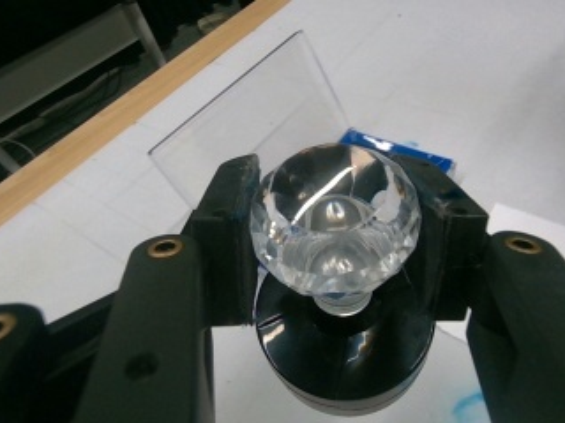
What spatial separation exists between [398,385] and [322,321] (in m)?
0.024

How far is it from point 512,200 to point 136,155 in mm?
316

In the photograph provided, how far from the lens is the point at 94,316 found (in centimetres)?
7.3

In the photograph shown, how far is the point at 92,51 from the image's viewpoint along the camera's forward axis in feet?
5.312

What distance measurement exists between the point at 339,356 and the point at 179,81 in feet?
1.434

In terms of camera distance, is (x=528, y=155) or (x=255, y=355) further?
(x=528, y=155)

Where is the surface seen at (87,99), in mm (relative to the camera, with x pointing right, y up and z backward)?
(-878, 507, -1782)

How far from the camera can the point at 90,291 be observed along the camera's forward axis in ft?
0.899

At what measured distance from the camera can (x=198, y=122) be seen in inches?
8.83

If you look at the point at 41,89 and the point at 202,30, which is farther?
the point at 202,30

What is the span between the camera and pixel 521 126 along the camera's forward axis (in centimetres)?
28.5

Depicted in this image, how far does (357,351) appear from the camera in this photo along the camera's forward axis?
98mm

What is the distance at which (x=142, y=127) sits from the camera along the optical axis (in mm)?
396

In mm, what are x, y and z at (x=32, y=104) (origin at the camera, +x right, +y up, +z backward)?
(-964, 414, -1536)

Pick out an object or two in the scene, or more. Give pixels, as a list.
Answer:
- stamp (334, 231)

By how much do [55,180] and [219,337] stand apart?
0.910ft

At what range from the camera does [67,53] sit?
1.557m

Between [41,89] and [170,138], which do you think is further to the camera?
[41,89]
